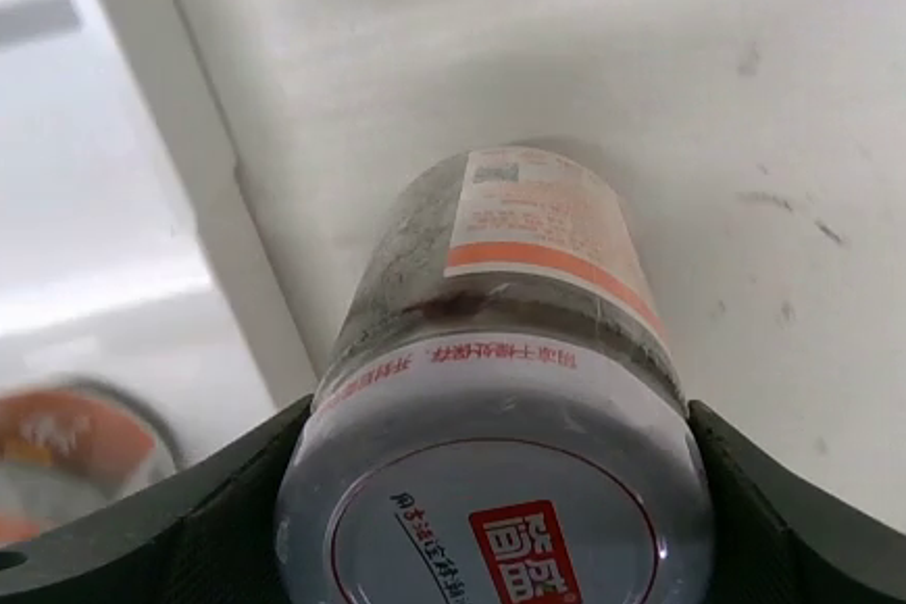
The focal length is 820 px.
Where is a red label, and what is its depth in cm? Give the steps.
Pixel: (519, 536)
Opposite edges: (490, 570), (565, 547)
Size in pixels = sqrt((565 - 490)^2 + (570 - 547)^2) = 78 px
Physical size ≈ 1.1 cm
Depth = focal length * physical size / size in pixels = 820 * 1.1 / 78 = 11.6 cm
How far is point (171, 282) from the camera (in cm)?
21.4
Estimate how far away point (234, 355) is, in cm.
22.7
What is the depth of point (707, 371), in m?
0.249
